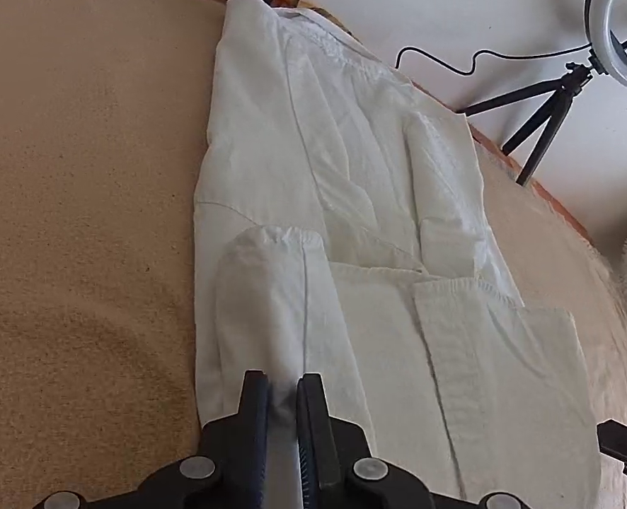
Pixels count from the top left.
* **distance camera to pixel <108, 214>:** 154mm
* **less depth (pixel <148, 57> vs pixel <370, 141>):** Pixel <148, 57>
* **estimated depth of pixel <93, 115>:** 175mm
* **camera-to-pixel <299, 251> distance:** 174mm
